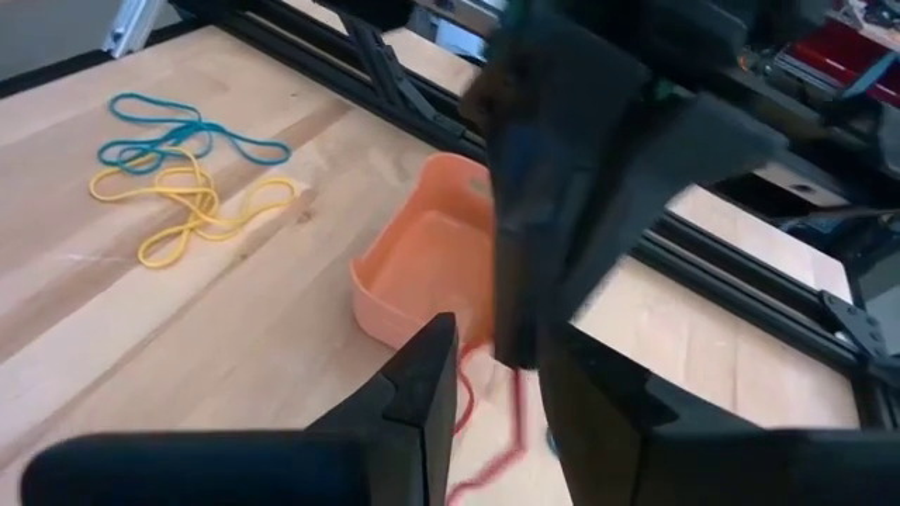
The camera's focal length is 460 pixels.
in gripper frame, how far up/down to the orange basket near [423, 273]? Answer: down: 78 mm
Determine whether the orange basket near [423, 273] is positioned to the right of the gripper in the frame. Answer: no
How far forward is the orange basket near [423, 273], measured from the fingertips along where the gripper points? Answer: 227 mm
